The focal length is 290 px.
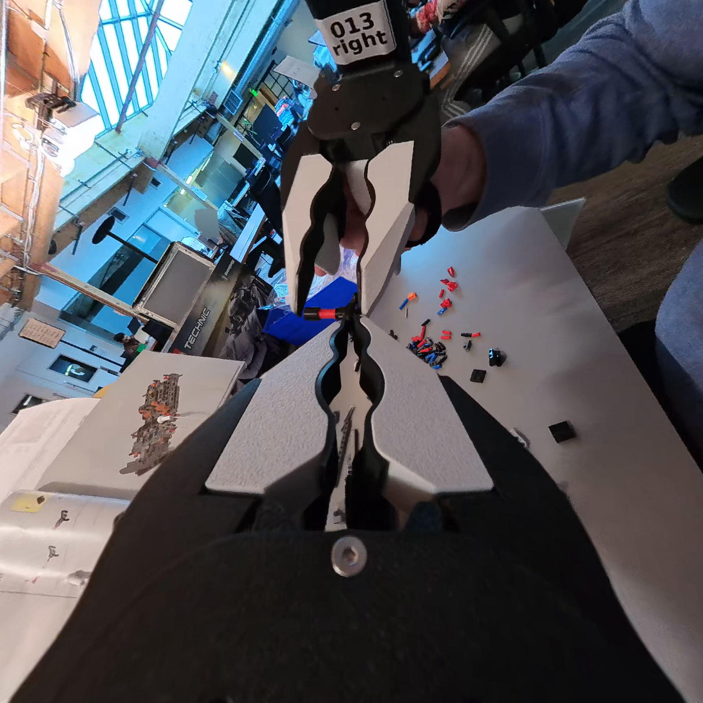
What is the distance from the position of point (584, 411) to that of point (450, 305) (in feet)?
0.777

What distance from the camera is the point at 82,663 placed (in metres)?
0.039

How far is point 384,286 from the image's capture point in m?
0.157

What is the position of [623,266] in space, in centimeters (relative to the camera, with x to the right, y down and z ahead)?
(96.8, -30.3, 104.9)

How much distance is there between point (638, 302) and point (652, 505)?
1.067 m

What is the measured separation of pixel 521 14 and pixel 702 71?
1.816 meters

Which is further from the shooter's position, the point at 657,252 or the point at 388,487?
the point at 657,252

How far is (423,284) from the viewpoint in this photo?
545 mm

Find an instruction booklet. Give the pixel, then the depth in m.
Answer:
[152,414], 0.451 m

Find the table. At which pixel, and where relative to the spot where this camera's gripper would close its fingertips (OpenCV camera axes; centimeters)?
(532, 289), offset (23.4, -6.4, 22.8)

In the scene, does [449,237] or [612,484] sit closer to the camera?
[612,484]

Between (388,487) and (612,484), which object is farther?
(612,484)

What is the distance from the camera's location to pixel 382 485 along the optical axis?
0.233ft

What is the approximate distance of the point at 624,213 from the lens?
3.738 feet

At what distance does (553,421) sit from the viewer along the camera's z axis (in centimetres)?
29.0

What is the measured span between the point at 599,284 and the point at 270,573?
55.51 inches

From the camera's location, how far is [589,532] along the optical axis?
235mm

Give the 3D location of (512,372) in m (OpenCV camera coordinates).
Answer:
(0.187, 0.025, 0.344)

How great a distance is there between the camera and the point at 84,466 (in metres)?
0.396
